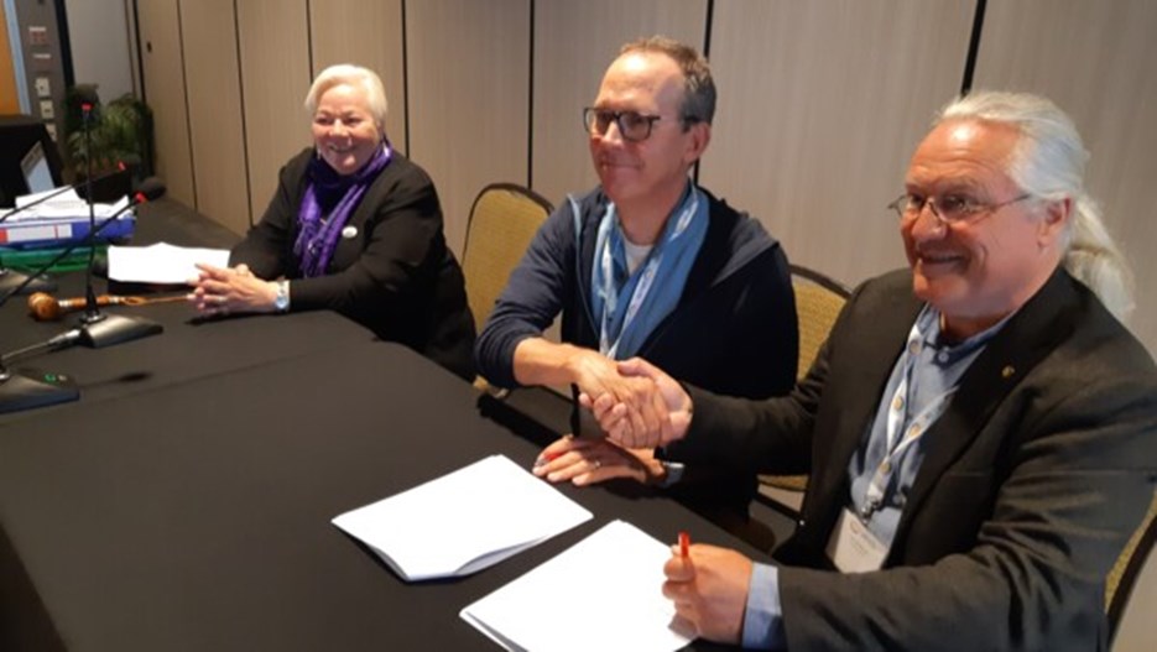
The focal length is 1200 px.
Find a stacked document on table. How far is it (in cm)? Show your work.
Pixel: (462, 520)
Edge pixels: (335, 525), (576, 502)
Size in pixels = sqrt((576 - 335)^2 + (525 - 502)^2) = 242 px
True size ≈ 28.8 cm
Distance = focal length * true size / size in pixels = 1200 * 28.8 / 242 = 142.8 cm
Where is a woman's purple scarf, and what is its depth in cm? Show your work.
Pixel: (332, 203)
Edge pixels: (301, 271), (385, 142)
Size in pixels = sqrt((385 - 301)^2 + (271 - 142)^2) = 154 px
True size ≈ 31.4 cm
Distance = focal length * true size / size in pixels = 1200 * 31.4 / 154 = 244.7 cm
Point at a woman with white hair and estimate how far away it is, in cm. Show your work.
Pixel: (350, 235)
Edge pixels: (306, 97), (464, 376)
Size in pixels = sqrt((464 - 306)^2 + (376 - 97)^2) = 321 px
True size ≈ 64.4 cm
Distance = focal length * true size / size in pixels = 1200 * 64.4 / 321 = 240.7 cm
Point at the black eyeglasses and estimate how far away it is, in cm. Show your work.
Pixel: (948, 207)
Edge pixels: (889, 207), (1031, 196)
Size in pixels = sqrt((1031 - 889)^2 + (207 - 196)^2) = 142 px
True size ≈ 16.2 cm
Distance = focal length * true size / size in pixels = 1200 * 16.2 / 142 = 136.9 cm
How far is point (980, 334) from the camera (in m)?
1.411
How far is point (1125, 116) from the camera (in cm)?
200.0
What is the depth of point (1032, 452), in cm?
129.7
